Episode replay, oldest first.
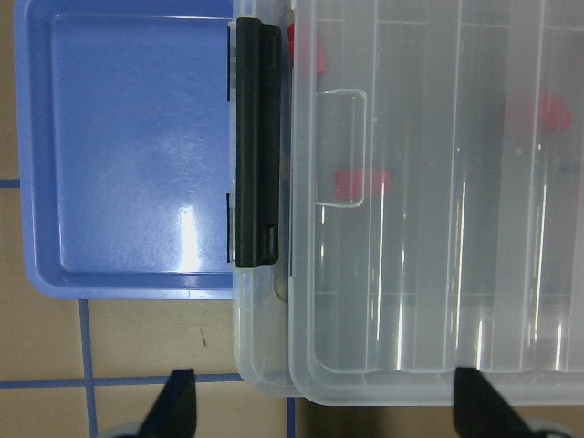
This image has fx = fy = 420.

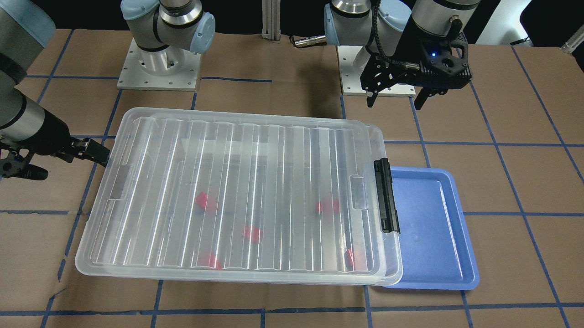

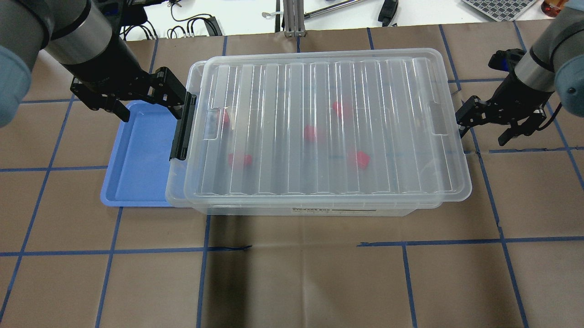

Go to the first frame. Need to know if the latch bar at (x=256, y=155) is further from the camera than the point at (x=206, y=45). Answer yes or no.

No.

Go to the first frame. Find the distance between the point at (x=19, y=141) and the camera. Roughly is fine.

About 44cm.

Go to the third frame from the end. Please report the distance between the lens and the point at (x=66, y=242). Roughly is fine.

About 48cm.

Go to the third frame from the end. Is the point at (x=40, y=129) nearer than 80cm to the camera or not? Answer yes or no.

Yes.

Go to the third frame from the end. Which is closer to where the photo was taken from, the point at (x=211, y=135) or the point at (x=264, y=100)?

The point at (x=264, y=100).

